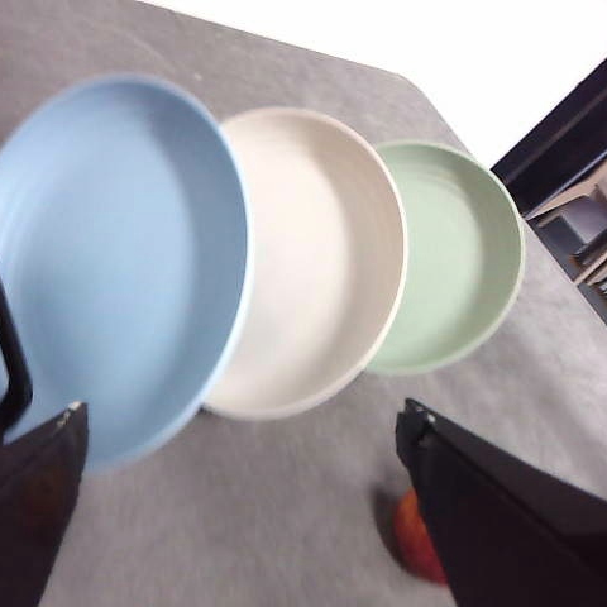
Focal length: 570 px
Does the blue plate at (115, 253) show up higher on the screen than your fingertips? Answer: Yes.
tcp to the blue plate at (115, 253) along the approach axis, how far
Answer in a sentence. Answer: Along the tool axis, the blue plate at (115, 253) sits beyond the tool tip by 19.6 centimetres.
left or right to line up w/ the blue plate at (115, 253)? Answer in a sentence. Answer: The blue plate at (115, 253) lies to the gripper's left.
